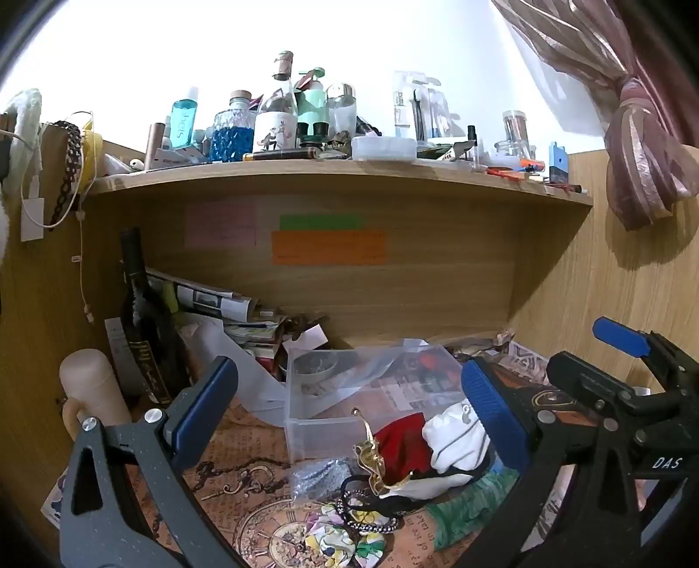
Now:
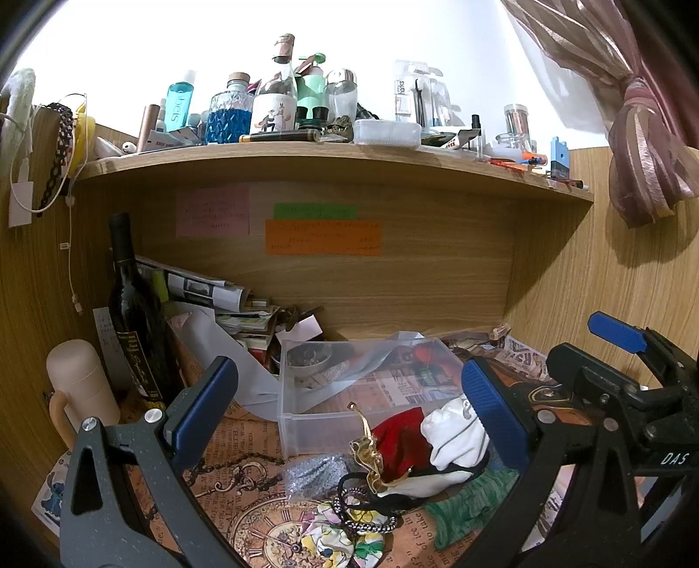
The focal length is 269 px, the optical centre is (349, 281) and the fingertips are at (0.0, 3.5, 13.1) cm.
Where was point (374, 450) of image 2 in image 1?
[376, 453]
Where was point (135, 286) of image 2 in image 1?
[146, 298]
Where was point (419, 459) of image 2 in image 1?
[420, 463]
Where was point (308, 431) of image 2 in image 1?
[314, 436]
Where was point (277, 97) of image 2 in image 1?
[278, 115]
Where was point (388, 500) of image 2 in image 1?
[389, 501]
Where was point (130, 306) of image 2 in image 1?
[142, 316]
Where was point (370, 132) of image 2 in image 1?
[367, 148]
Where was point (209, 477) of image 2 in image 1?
[217, 480]
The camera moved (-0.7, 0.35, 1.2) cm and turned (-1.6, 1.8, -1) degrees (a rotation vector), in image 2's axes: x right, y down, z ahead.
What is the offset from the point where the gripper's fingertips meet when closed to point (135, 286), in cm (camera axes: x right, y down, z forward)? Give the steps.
Same point in image 1: (146, 298)
Lens distortion: too large to triangulate
Estimated depth ~ 23.1 cm
Right of the camera ~ -24.1 cm
Down from the camera ~ 0.6 cm
Offset = (right, down, depth) - fingertips = (-24.1, 0.6, 23.1) - (0.0, 3.5, 13.1) = (-24.1, -2.9, 10.0) cm
If I closed now, would that point be between the fingertips? no
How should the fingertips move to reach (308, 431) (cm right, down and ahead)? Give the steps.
Same point in image 1: (314, 436)
Lens distortion: too large to triangulate
Estimated depth ~ 24.7 cm
Right of the camera ~ -4.3 cm
Down from the camera ~ 15.7 cm
Offset = (right, down, depth) - fingertips = (-4.3, 15.7, 24.7) - (0.0, 3.5, 13.1) = (-4.3, 12.2, 11.6) cm
If I closed now, would that point be between the fingertips? no
